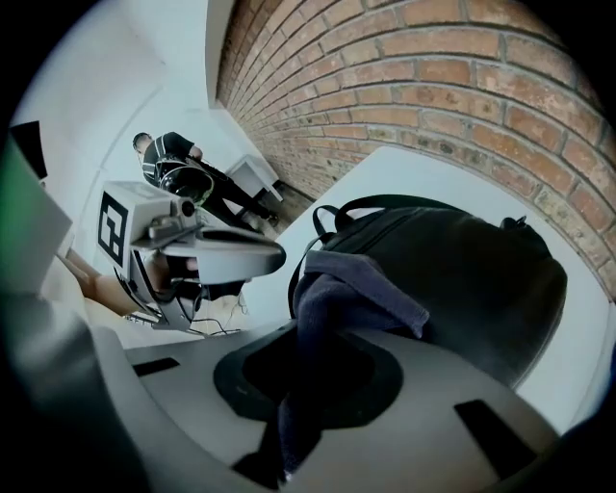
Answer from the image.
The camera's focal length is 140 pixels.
What's the distance to the dark blue-grey fabric cloth at (350,290) from the camera position? I need it in centimetres.
9.7
From the camera, how far is the spot at (281,274)? I need it in centimetres.
31.9
Please tell me the depth of the spot at (412,244) as seen from the camera. I need it in centimetres.
14.3
How far does the spot at (290,181) lie from the point of view of this shot? I need it in centimetres.
169.7
What's the depth of the spot at (423,246) in this frame? I need it in centimetres.
13.2
Q: distance between the dark blue-grey fabric cloth at (350,290) and the spot at (412,244)? I need it in centimetres.
10.4
Which is the more faraway one, the spot at (397,311) or the spot at (382,252)?
spot at (382,252)
Find the depth of the spot at (352,328). I need it in centimetres.
8.4
